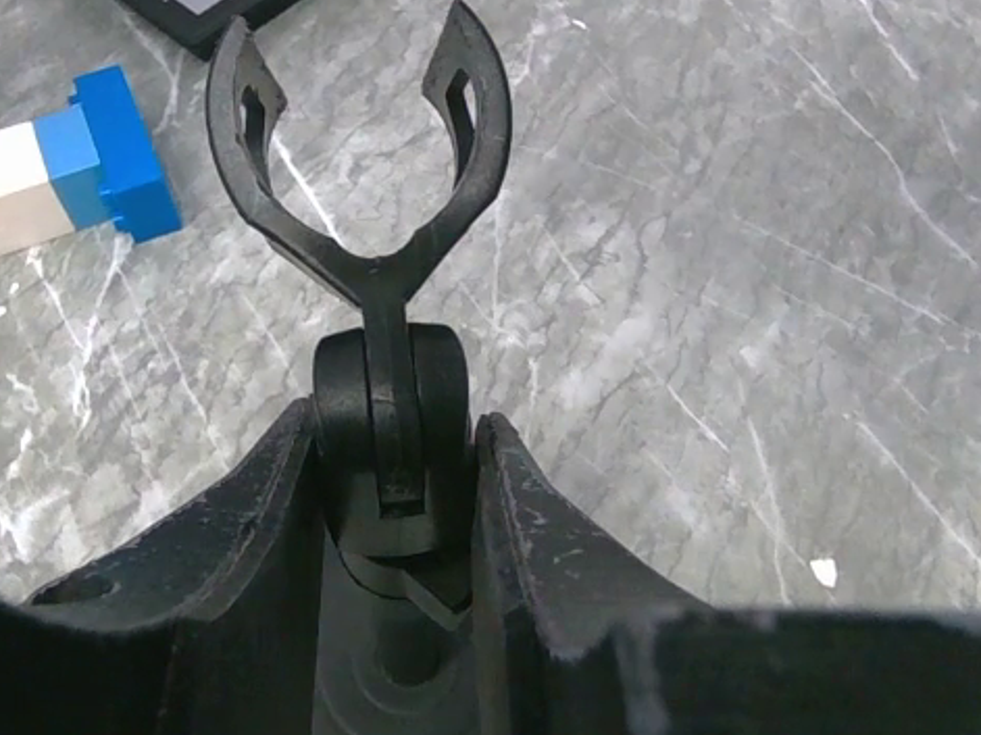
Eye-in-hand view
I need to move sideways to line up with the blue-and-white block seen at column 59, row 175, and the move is 13.7 cm to the left.
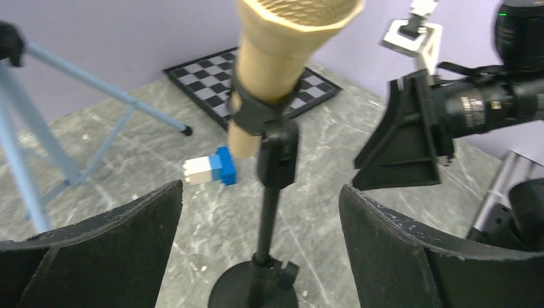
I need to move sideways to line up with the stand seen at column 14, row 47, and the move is 24.1 cm to the left.
